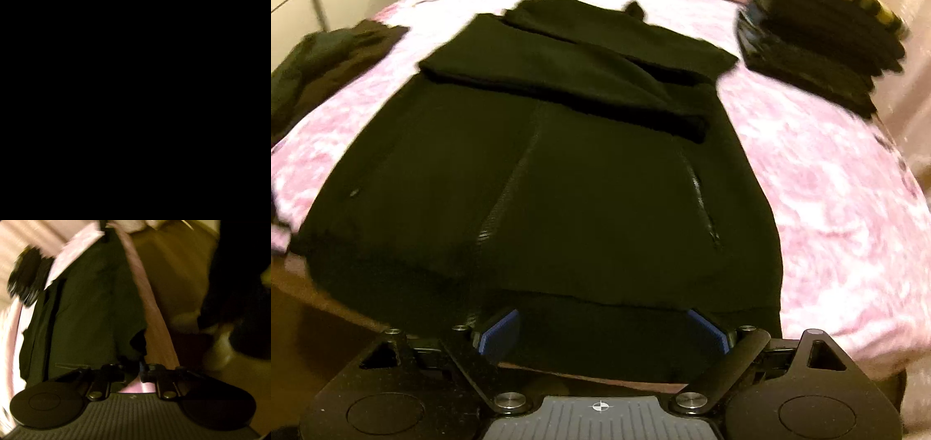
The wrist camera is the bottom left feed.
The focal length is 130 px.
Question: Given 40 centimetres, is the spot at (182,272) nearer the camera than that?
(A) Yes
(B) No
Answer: (B) No

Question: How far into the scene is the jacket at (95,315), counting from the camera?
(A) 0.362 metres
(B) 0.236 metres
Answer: (B) 0.236 metres

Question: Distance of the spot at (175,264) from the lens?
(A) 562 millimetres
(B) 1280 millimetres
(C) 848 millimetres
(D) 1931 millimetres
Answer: (C) 848 millimetres

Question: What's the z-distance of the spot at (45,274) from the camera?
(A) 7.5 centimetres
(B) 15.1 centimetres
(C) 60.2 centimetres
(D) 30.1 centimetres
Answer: (C) 60.2 centimetres

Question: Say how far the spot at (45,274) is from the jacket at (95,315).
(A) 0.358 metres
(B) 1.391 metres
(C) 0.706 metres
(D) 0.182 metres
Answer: (C) 0.706 metres

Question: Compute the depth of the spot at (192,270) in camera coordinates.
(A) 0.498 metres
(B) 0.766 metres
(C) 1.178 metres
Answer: (B) 0.766 metres

